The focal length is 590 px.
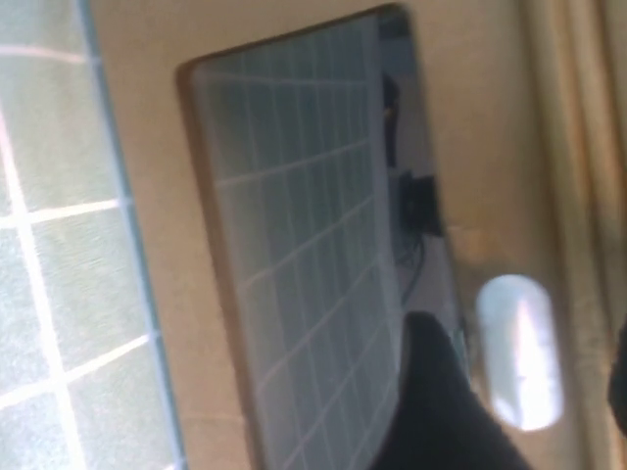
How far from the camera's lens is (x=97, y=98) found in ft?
0.660

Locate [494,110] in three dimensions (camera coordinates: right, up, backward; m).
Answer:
(0.046, 0.032, -0.144)

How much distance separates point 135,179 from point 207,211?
27 millimetres

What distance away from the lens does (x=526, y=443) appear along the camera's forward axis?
0.153m

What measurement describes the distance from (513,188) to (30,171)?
13.8 centimetres

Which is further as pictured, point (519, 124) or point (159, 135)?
point (159, 135)

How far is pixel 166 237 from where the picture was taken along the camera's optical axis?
193 mm

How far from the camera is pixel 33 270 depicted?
0.177m

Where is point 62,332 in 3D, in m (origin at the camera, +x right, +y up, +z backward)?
(-0.075, -0.028, -0.183)

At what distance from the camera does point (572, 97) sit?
0.136m

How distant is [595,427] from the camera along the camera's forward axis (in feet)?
0.472

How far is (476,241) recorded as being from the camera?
0.151 metres

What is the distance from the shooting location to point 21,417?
16.9 centimetres

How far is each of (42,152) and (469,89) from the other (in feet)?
0.417

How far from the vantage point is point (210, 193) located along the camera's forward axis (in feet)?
0.620

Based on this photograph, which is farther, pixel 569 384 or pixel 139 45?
pixel 139 45

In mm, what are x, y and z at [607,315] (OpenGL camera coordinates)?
(71, -17, -139)

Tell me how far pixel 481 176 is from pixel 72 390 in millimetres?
136

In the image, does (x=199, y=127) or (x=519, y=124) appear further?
(x=199, y=127)

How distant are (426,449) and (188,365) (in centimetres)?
14.4

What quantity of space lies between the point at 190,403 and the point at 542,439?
4.36 inches
